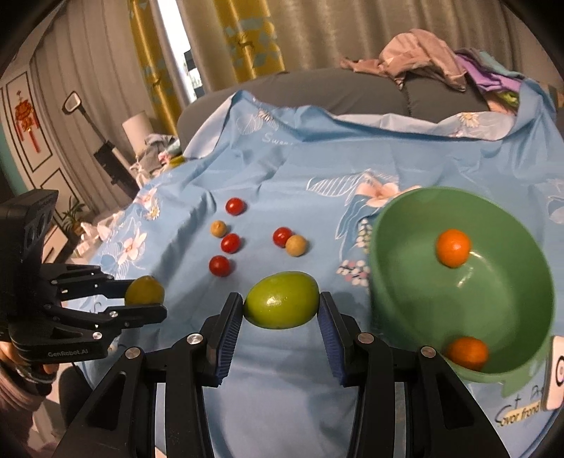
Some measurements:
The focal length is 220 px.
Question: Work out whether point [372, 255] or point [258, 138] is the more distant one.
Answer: Point [258, 138] is the farther one.

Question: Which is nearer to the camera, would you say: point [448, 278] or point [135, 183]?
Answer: The nearer one is point [448, 278].

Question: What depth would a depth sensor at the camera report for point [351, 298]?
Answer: 18.2 centimeters or so.

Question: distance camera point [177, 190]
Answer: I'd estimate 47.8 centimeters.

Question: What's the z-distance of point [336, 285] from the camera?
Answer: Maybe 20.4 centimeters.

